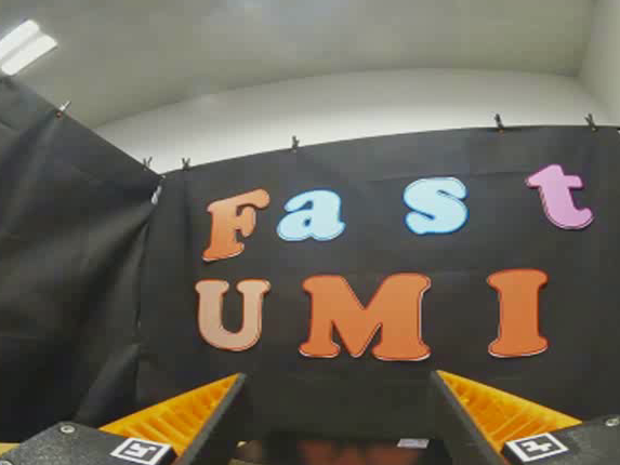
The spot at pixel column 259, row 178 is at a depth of 1391 millimeters.
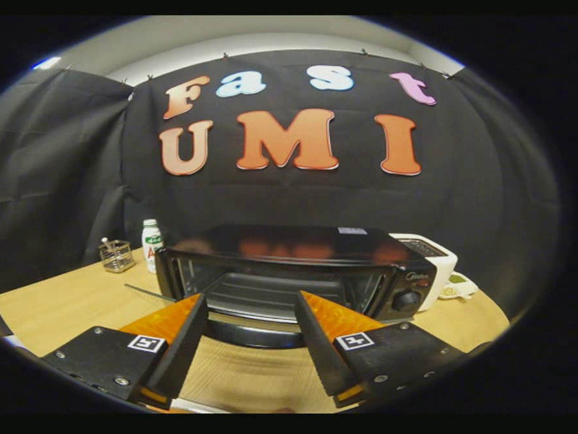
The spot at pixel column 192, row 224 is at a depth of 945 millimeters.
